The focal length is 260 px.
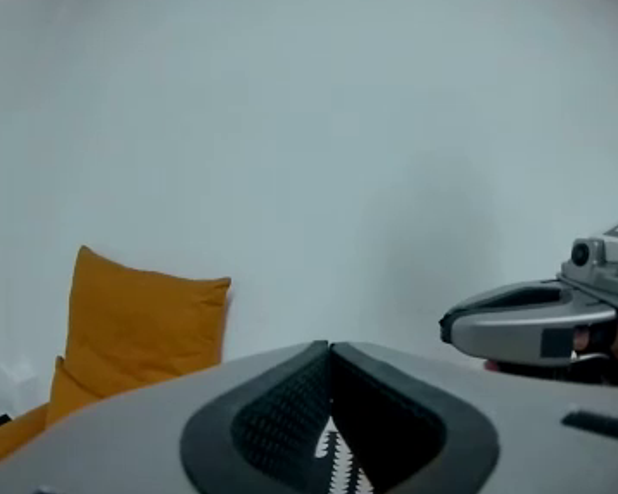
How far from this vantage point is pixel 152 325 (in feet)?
1.928

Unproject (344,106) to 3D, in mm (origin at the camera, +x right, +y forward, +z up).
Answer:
(91, 626, 374)

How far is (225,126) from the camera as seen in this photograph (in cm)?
67.0

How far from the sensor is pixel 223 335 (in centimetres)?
68.4

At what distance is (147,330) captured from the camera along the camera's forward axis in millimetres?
586

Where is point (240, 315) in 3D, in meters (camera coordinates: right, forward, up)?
(-0.180, 0.677, -0.181)

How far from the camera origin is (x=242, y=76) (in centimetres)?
66.1

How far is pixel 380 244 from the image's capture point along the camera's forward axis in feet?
2.049

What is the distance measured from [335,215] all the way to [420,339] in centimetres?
38.7

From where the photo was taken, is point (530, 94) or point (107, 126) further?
point (107, 126)

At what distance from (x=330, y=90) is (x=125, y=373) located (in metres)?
0.912

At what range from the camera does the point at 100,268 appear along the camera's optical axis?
65.2 centimetres

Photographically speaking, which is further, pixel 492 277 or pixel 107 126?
pixel 107 126

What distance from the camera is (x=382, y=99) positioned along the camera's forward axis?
0.612 m

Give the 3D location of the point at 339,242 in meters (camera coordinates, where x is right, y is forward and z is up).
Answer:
(0.074, 0.638, 0.010)

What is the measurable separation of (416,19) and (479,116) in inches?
14.61

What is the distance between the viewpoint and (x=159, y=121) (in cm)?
69.7

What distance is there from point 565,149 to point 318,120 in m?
0.759

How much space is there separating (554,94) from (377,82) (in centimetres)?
60.0

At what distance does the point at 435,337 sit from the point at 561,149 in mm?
680

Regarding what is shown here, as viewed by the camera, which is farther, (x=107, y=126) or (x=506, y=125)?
(x=107, y=126)
